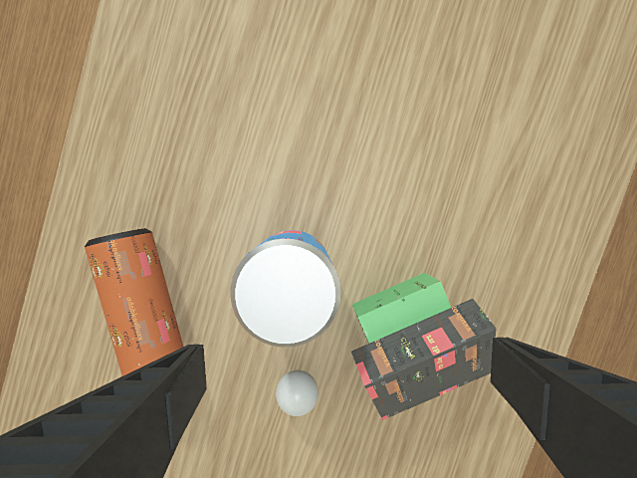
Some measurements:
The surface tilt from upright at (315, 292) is 90 deg.
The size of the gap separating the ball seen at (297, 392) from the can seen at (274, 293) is 5.7cm.
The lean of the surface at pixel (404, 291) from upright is 1 deg.
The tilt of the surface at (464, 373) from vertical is 52 deg.
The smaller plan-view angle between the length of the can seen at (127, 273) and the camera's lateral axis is 77 deg.
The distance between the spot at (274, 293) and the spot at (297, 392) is 12.9cm.
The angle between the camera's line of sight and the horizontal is 85 deg.
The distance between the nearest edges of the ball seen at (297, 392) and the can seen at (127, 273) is 8.3cm.
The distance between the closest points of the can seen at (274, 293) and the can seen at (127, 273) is 7.4cm.
